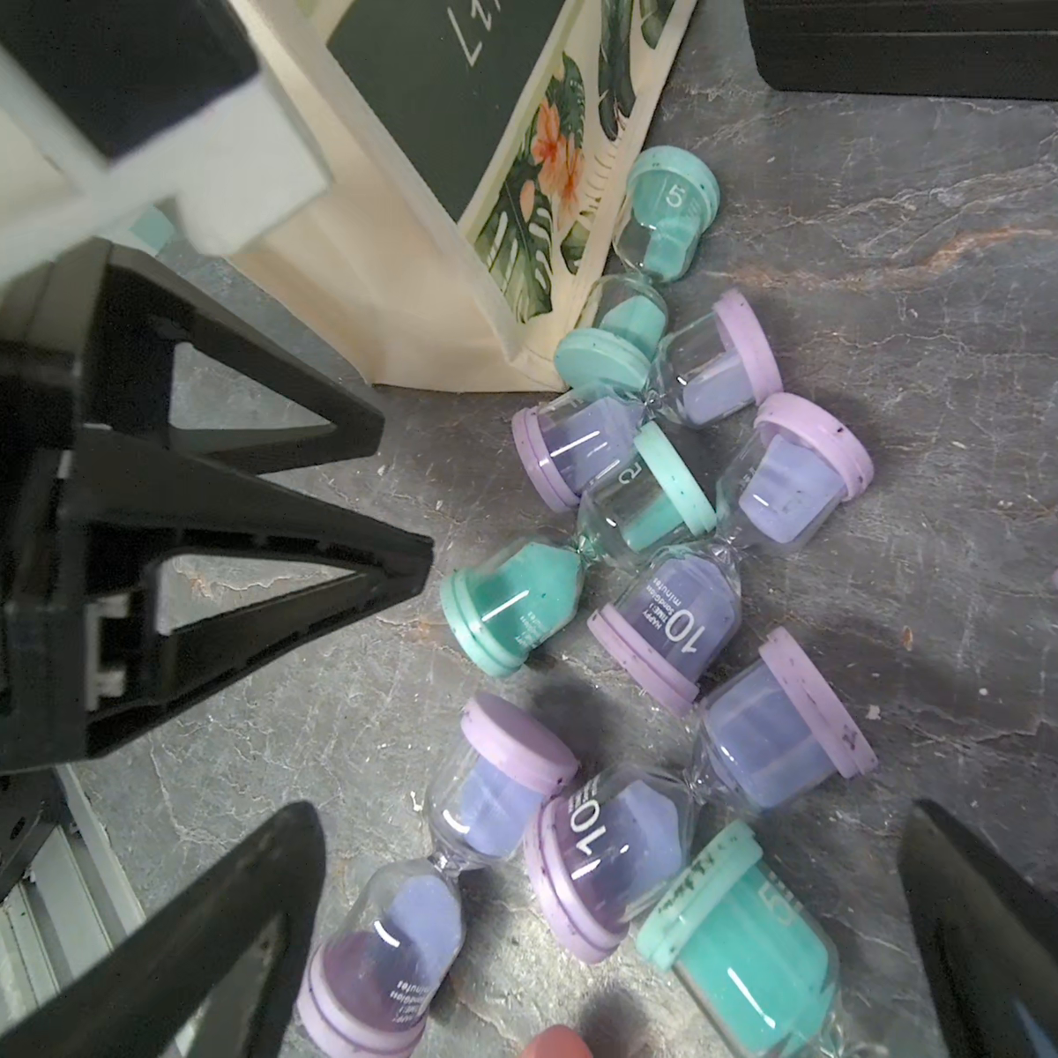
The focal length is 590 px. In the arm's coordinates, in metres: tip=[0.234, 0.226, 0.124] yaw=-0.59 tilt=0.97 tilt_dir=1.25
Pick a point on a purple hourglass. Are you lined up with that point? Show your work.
Purple hourglass: at (423, 897)
Going straight down, the gripper lands at: (720, 842)
Error right in the image ≈ -0.102 m
Error up in the image ≈ -0.017 m
Image right, in the arm's axes = (cos(yaw), sin(yaw)) = (cos(-0.59), sin(-0.59)) = (0.831, -0.556)
Image up, in the arm's axes = (-sin(yaw), cos(yaw)) = (0.556, 0.831)
Move = error right × image right + error up × image up = -0.102 × (0.831, -0.556) + (-0.017) × (0.556, 0.831) = (-0.094, 0.043) m
Goal = tip + move = (0.234, 0.226) + (-0.094, 0.043) = (0.140, 0.269) m
Distance to move = √((-0.094)² + 0.043²) = 0.103 m
Lined up (within 0.02 m)? 0.103 ≥ 0.02, so no
